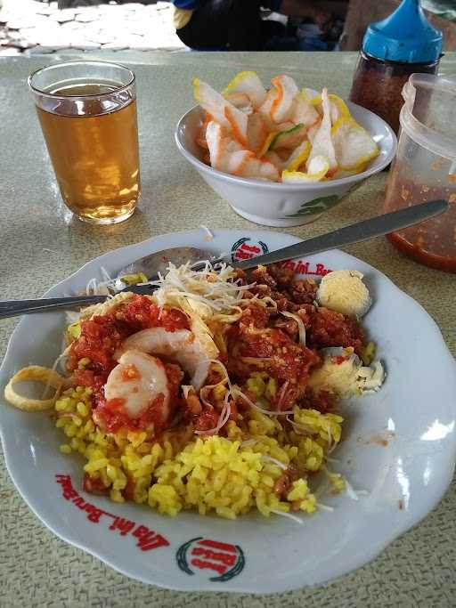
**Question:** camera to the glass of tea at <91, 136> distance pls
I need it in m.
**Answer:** Maybe 0.473 m.

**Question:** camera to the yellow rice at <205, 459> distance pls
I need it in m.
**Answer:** Maybe 0.357 m.

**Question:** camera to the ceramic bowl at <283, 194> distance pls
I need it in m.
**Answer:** Maybe 0.467 m.

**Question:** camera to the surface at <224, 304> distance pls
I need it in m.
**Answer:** Maybe 0.411 m.

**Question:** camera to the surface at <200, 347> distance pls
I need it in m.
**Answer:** Maybe 0.394 m.

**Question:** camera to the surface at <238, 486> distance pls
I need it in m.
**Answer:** Maybe 0.356 m.

